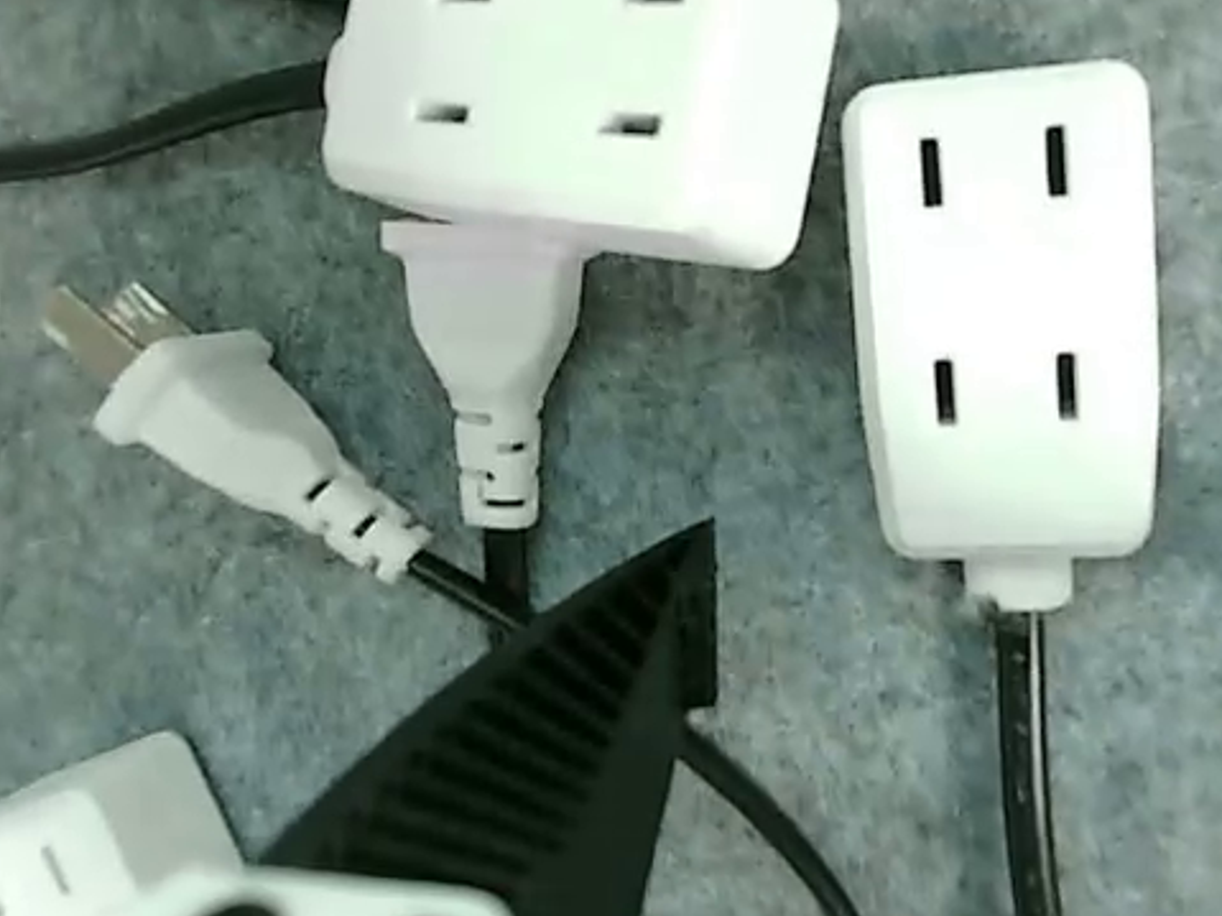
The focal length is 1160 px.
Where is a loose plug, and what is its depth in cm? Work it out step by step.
Location: (202, 412)
Endpoints: (207, 485), (272, 355)
Size in pixels = √((272 − 207)² + (485 − 355)²) = 145 px
True size ≈ 1.8 cm
Depth = focal length × true size ÷ size in pixels = 1160 × 1.8 ÷ 145 = 14.4 cm
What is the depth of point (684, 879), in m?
0.137
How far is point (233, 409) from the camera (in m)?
0.142
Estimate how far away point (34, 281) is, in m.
0.159
